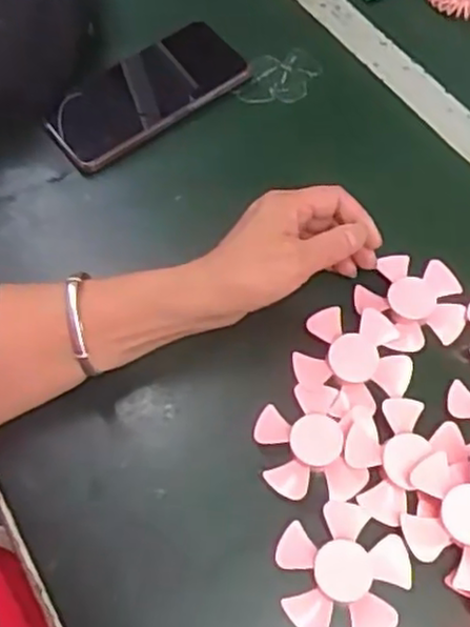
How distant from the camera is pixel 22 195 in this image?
541 millimetres

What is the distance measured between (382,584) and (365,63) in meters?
0.40

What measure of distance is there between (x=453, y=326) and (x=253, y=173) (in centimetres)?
18.8

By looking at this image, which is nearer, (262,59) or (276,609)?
(276,609)

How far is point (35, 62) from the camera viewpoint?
0.56 meters

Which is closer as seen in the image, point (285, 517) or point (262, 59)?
point (285, 517)

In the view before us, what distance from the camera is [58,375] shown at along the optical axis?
1.430ft

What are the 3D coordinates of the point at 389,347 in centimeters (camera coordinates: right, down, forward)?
(10.0, 2.2, 46.8)

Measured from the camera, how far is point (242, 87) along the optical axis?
0.58 m

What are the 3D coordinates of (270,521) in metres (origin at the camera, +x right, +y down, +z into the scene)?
(0.021, 0.119, 0.424)

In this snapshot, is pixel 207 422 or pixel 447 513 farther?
pixel 207 422

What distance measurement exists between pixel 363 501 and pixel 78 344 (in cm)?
18.8

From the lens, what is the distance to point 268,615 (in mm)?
401

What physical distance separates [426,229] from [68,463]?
0.948ft

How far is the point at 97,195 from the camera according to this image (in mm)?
540

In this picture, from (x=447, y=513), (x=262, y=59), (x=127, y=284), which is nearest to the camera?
(x=447, y=513)

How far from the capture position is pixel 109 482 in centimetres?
44.7

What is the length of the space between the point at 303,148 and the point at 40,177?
203 mm

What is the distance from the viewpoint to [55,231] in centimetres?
53.4

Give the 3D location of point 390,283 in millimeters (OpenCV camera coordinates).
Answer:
(105, -21, 485)

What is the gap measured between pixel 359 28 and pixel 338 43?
0.03 m

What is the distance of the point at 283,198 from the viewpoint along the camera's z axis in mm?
453

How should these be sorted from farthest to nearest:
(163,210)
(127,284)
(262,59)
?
(262,59) > (163,210) > (127,284)
